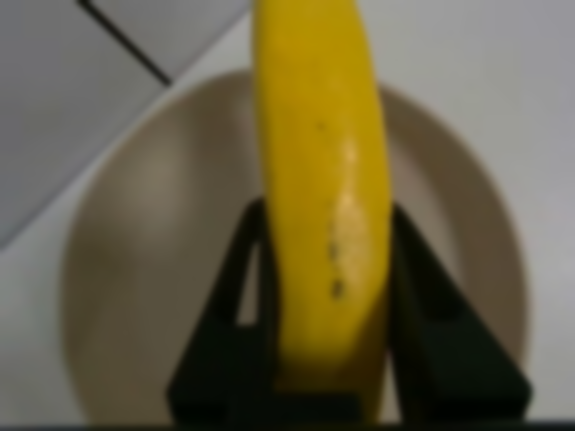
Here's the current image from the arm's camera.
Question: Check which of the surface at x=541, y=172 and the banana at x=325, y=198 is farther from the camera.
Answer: the surface at x=541, y=172

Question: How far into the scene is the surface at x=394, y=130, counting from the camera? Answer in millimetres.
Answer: 195 mm

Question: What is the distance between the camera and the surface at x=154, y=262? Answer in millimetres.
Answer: 213 mm

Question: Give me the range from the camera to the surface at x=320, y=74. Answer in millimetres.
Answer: 88 mm

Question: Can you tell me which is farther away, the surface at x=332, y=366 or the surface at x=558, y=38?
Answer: the surface at x=558, y=38

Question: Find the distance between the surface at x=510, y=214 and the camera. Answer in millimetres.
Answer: 181 mm

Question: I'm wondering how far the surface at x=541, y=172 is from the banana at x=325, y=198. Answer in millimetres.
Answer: 157 mm

